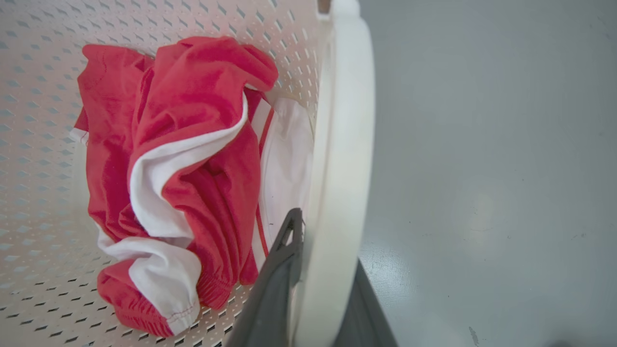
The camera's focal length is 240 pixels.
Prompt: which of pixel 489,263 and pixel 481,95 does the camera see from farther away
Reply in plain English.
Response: Ranking pixel 489,263 and pixel 481,95 by depth, the farther comes out as pixel 481,95.

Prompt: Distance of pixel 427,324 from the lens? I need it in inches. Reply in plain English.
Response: In this image, the depth of pixel 427,324 is roughly 11.7 inches.

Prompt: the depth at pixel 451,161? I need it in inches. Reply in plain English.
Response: From the viewpoint of this photo, pixel 451,161 is 13.0 inches away.

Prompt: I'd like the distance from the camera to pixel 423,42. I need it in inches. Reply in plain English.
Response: The range from the camera to pixel 423,42 is 14.2 inches.

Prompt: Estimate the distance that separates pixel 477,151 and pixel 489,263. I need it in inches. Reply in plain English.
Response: The distance of pixel 477,151 from pixel 489,263 is about 6.2 inches.

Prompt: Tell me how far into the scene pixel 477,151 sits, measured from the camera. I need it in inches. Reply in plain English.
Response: Along the camera's viewing axis, pixel 477,151 is 13.5 inches out.

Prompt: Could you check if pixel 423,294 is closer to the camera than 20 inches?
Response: yes

